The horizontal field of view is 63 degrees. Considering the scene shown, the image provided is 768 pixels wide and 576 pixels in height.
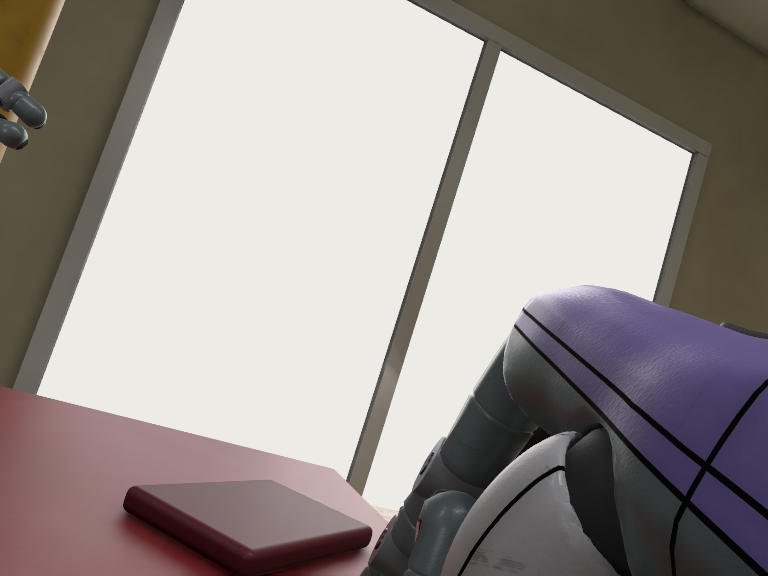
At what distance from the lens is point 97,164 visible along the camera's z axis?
1571 mm

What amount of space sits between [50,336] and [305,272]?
0.64 metres

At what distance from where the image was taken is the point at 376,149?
5.948 feet

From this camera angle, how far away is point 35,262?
4.998 ft

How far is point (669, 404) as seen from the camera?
0.07 m

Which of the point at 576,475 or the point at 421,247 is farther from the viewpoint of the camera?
the point at 421,247

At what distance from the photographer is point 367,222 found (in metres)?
1.80

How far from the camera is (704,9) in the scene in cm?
223.0

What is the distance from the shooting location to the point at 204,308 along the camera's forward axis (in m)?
1.65

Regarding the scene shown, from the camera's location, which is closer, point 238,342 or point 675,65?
point 238,342

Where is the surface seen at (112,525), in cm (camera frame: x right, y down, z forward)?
(-11.2, 9.8, 26.0)

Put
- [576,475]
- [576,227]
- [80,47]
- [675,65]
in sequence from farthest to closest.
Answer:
1. [675,65]
2. [576,227]
3. [80,47]
4. [576,475]

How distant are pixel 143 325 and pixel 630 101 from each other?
1.67 metres

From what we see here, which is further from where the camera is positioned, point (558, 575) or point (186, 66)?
point (186, 66)

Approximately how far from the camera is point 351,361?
1.79 meters

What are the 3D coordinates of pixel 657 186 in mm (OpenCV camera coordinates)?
(939, -348, 2168)

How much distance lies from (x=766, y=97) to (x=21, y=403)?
2.68 m

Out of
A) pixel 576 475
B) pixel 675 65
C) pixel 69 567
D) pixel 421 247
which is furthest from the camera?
pixel 675 65

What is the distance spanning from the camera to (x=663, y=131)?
2138 millimetres

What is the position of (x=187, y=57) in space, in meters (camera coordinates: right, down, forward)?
(-0.508, -0.596, 1.633)

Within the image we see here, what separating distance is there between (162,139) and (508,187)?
1018mm

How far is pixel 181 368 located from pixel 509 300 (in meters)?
0.99

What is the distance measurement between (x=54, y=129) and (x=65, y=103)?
0.07 metres
